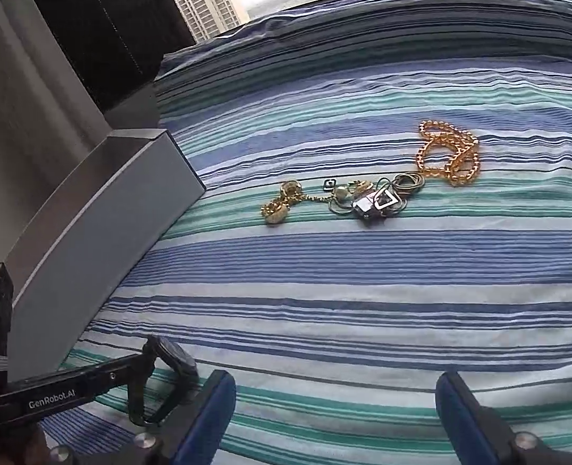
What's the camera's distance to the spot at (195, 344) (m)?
Somewhere near 0.256 metres.
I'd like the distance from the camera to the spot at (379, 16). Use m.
0.483 metres or so.
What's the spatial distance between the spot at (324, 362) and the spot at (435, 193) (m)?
Best guess: 0.171 metres.
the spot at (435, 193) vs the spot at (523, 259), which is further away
The spot at (435, 193) is further.
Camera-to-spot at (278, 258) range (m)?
Maybe 0.283 metres.
